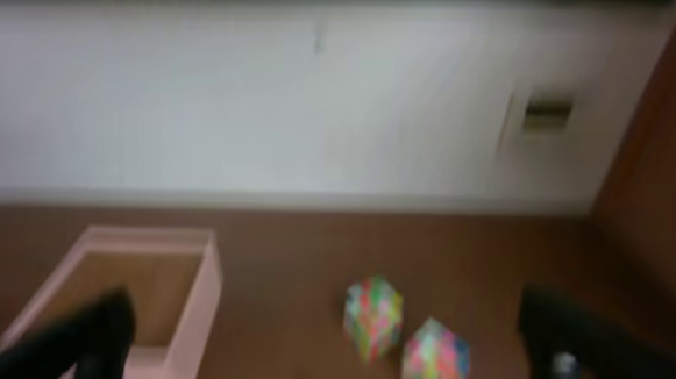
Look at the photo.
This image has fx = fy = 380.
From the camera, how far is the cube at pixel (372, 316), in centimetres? The depth is 48.0cm.
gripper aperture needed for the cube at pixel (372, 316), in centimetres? I'd say 8.8cm.
